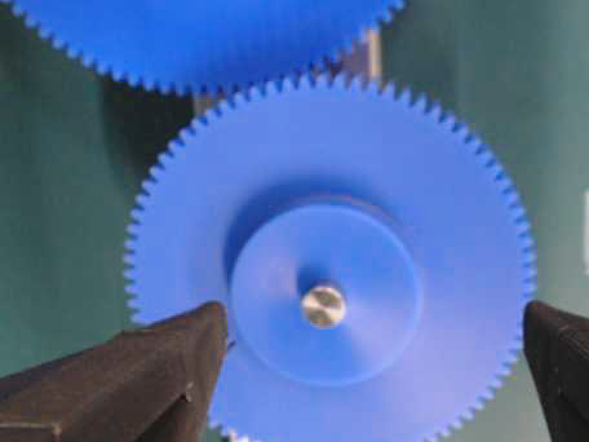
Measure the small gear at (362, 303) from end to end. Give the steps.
True size ~ 12.4 cm
Edges: (216, 107), (456, 428)
Apparent size = sqrt((456 - 216)**2 + (428 - 107)**2) = 401 px
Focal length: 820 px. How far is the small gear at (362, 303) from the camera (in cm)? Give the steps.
Distance = focal length * true size / apparent size = 820 * 12.4 / 401 = 25.4 cm
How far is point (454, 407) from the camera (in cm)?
26.2
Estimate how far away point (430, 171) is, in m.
0.24
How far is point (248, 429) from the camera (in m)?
0.27
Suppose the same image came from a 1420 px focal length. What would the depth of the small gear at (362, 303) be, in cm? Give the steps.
Distance = focal length * true size / apparent size = 1420 * 12.4 / 401 = 43.9 cm
